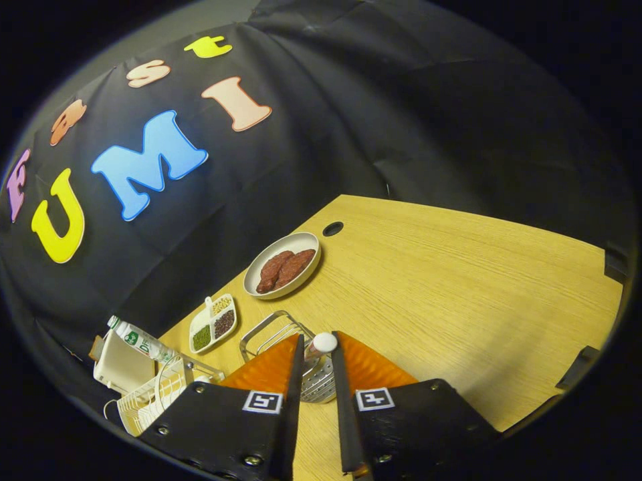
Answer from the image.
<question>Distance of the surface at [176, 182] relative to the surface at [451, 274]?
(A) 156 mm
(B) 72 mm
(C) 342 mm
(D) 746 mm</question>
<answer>(D)</answer>
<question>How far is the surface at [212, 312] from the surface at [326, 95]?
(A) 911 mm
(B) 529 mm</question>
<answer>(A)</answer>
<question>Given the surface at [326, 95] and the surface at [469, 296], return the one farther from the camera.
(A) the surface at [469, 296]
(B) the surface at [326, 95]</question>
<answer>(B)</answer>
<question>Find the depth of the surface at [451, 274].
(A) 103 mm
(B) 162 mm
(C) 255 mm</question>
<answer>(C)</answer>
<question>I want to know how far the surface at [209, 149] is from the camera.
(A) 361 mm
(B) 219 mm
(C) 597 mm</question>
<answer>(C)</answer>
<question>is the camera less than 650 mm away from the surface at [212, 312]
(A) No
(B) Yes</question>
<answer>(B)</answer>
